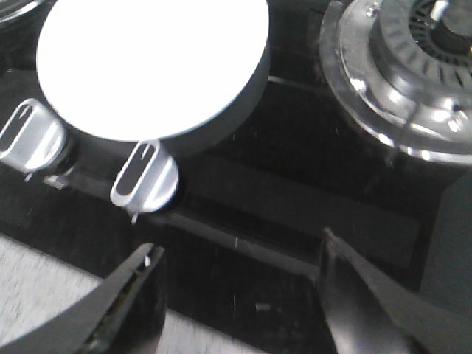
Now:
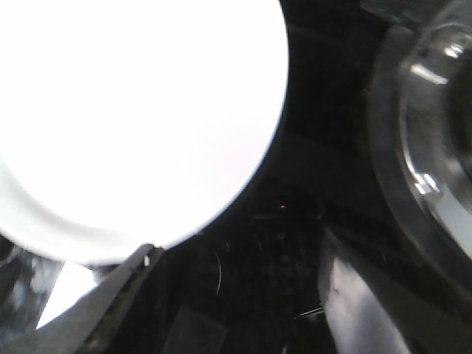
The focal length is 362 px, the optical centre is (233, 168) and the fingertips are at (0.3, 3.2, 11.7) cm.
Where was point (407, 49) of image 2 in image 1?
[340, 13]
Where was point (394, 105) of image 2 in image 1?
[336, 41]
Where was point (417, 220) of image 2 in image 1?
[354, 101]
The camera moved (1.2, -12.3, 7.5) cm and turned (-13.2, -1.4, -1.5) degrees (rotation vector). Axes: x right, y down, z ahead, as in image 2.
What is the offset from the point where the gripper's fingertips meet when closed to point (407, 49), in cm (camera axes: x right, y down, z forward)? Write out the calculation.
Match in image 1: (340, 13)
Lens distortion: small
With the camera's turn undone = (340, 13) rotated by (13.2, 1.4, 1.5) degrees = (371, -97)
Shift in y = -97 - 49 = -146 px
Pixels from centre = -97 - 168 = -265 px
Depth = (focal length · move down - pixels from centre · move ahead) / shift = (362 · (-12.3) - (-265) · 7.5) / (-146) = (-4452.6 - (-1987.5)) / (-146) = -2465.1 / (-146) = 16.9 cm
Right of the camera = (x - centre x) · depth / focal length = (407 - 233) · 16.9 / 362 = 8.1 cm
Down from the camera = (y - centre y) · depth / focal length = (49 - 168) · 16.9 / 362 = -5.6 cm
Offset = (right, down, depth) - fingertips = (8.1, -5.6, 16.9) - (0.3, 3.2, 11.7) = (7.8, -8.8, 5.2) cm
If I closed now, would that point be between the fingertips? no
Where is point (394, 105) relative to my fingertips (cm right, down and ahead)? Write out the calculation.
Match in image 1: (336, 41)
Lens distortion: small
With the camera's turn undone = (336, 41) rotated by (13.2, 1.4, 1.5) degrees = (363, -61)
Shift in y = -61 - 105 = -166 px
Pixels from centre = -61 - 168 = -229 px
Depth = (focal length · move down - pixels from centre · move ahead) / shift = (362 · (-12.3) - (-229) · 7.5) / (-166) = (-4452.6 - (-1717.5)) / (-166) = -2735.1 / (-166) = 16.5 cm
Right of the camera = (x - centre x) · depth / focal length = (394 - 233) · 16.5 / 362 = 7.3 cm
Down from the camera = (y - centre y) · depth / focal length = (105 - 168) · 16.5 / 362 = -2.9 cm
Offset = (right, down, depth) - fingertips = (7.3, -2.9, 16.5) - (0.3, 3.2, 11.7) = (7.0, -6.1, 4.8) cm
If I closed now, would that point be between the fingertips? no
